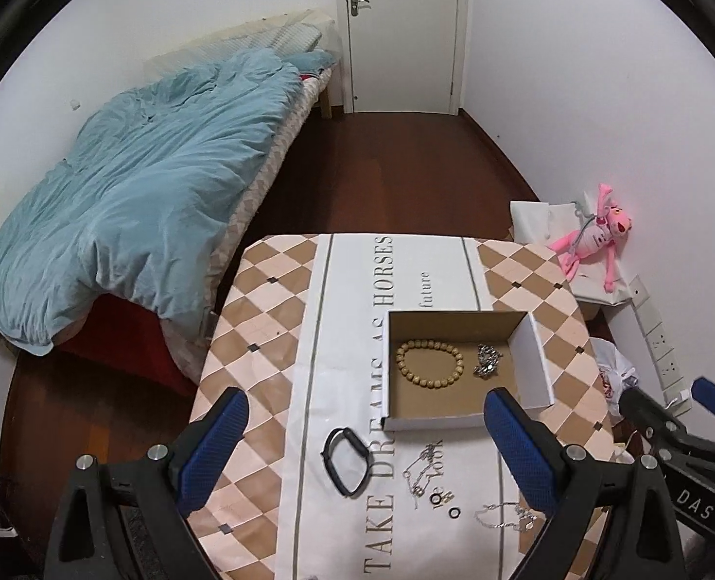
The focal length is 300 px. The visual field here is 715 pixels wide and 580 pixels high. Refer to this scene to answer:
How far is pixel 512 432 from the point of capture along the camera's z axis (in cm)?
8.1

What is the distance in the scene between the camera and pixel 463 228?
119.5 cm

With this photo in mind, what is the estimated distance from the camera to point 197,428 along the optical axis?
0.077 meters

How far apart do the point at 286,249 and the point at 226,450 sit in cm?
43.6

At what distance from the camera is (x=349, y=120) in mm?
2029

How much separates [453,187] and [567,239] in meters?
0.719

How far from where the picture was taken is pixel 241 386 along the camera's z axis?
34.8 centimetres

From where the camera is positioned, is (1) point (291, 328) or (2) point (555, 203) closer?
(1) point (291, 328)

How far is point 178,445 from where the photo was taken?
2.68 inches

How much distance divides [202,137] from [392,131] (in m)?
1.580

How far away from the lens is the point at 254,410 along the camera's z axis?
1.075ft

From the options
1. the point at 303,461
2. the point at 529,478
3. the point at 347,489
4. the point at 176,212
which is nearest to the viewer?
the point at 529,478

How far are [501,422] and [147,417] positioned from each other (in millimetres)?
1032

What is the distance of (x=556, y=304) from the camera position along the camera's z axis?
40.1cm

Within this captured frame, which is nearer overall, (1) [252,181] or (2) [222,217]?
(2) [222,217]

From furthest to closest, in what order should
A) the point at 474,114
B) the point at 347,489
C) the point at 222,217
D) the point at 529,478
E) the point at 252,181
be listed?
the point at 474,114
the point at 252,181
the point at 222,217
the point at 347,489
the point at 529,478

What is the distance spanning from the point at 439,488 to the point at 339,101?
2482mm

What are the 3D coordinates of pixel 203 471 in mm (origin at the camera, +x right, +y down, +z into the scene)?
(-46, 53, 68)

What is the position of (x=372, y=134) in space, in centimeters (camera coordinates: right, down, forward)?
(9.3, -105.2, 182.3)

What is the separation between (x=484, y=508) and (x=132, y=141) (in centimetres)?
148.8

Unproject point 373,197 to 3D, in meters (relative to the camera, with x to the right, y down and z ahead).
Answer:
(0.073, -0.430, 1.344)

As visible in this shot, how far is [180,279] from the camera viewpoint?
15.20 inches

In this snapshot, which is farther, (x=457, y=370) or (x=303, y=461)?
(x=457, y=370)
